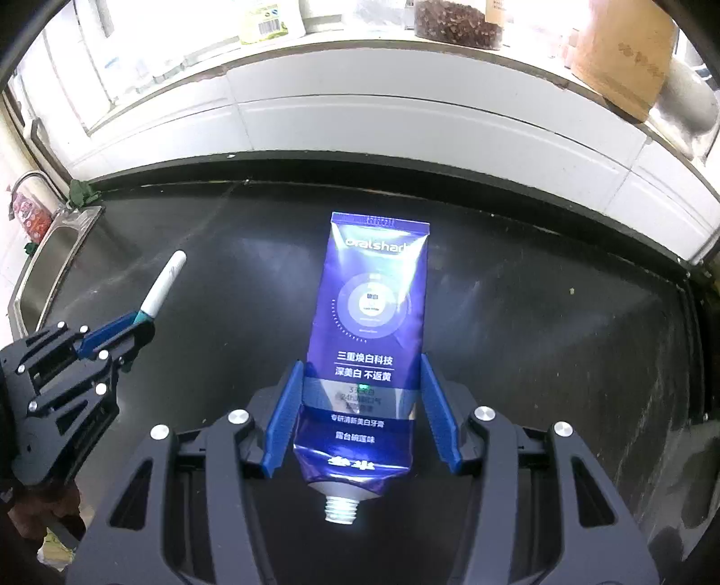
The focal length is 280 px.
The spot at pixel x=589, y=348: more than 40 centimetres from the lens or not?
No.
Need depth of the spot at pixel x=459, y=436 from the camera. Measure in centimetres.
6.8 centimetres.
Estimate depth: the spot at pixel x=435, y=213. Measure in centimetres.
22.6 centimetres.
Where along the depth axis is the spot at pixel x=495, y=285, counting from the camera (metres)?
0.191 metres.
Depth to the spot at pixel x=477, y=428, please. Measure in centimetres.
6.9 centimetres.
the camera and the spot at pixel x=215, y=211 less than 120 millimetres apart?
No.
